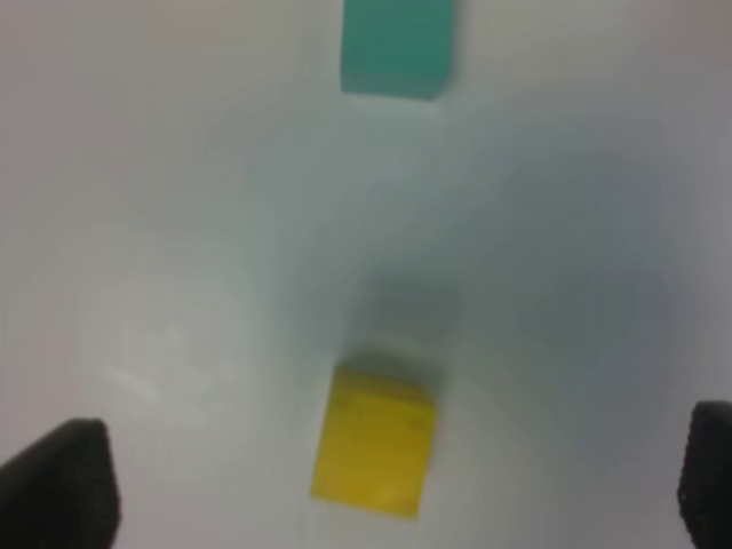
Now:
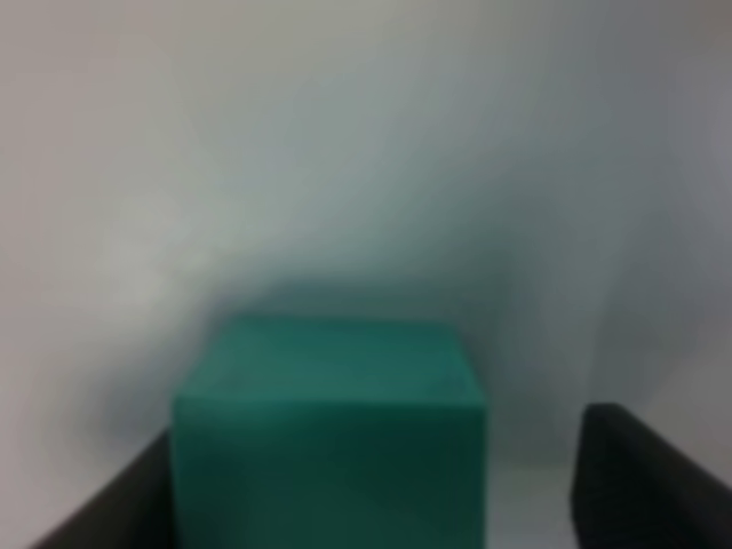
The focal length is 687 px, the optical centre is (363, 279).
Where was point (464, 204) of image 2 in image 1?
out of view
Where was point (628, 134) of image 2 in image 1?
out of view
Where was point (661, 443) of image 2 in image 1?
on the gripper
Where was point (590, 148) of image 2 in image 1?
out of view
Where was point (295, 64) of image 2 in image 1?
out of view
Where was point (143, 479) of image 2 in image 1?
moved
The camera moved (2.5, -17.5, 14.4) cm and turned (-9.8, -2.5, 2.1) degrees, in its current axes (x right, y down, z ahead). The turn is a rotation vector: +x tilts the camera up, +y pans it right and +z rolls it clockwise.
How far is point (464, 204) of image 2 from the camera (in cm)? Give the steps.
In image 1: out of view, so can't triangulate
Depth ≈ 11.0 cm
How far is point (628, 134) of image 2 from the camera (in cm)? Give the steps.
In image 1: out of view, so can't triangulate
Depth ≈ 10.8 cm
